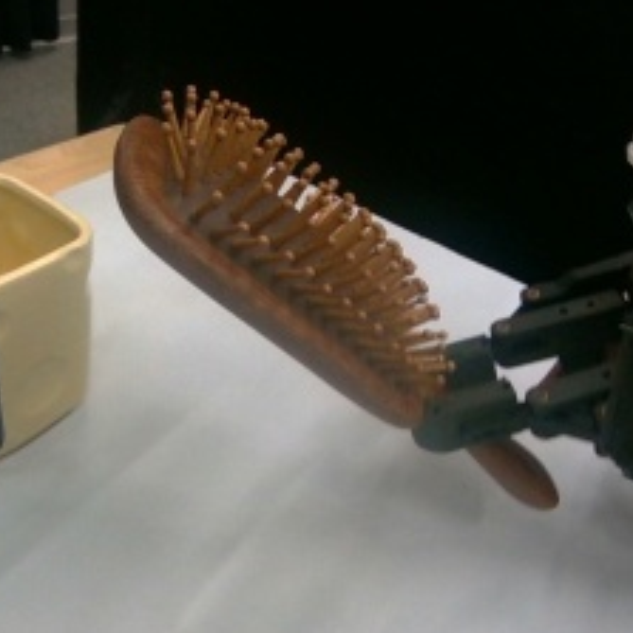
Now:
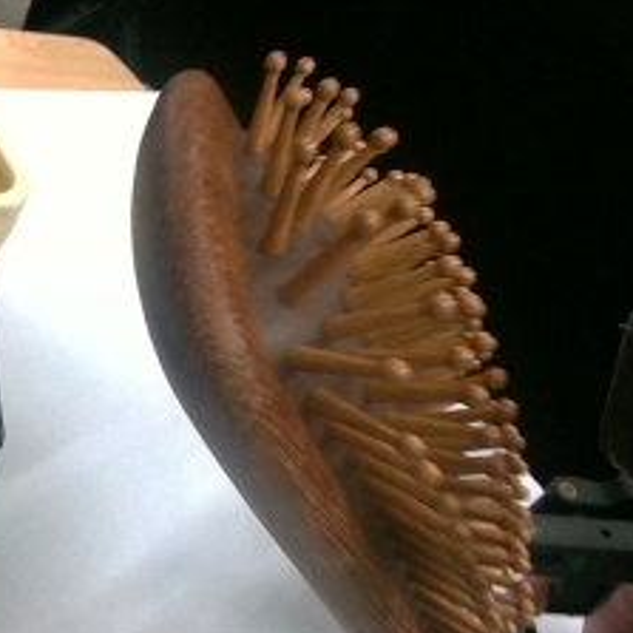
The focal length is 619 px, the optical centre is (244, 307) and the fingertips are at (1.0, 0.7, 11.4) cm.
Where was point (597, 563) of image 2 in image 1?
[568, 336]
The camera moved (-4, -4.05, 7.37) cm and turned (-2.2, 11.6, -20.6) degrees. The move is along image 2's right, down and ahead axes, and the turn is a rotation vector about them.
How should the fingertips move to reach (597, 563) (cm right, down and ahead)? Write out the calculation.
Match in image 1: (568, 336)
Lens distortion: small
Corrected for the turn = (568, 336) rotated by (2.2, -11.6, 20.6) degrees = (400, 393)
Disparity in x = 400 - 597 = -197 px
Pixels from centre = 400 - 244 = 156 px
Depth = (focal length · move right - pixels from centre · move ahead) / disparity = (619 · (-4) - 156 · 7.37) / (-197) = (-2476 - 1149.72) / (-197) = -3625.72 / (-197) = 18.4 cm
Right of the camera = (x - centre x) · depth / focal length = (597 - 244) · 18.4 / 619 = 10.5 cm
Down from the camera = (y - centre y) · depth / focal length = (563 - 307) · 18.4 / 619 = 7.6 cm
From the fingertips = (right, down, depth) - fingertips = (10.5, 7.6, 18.4) - (1.0, 0.7, 11.4) = (9.5, 6.9, 7.0) cm
Between the fingers? no
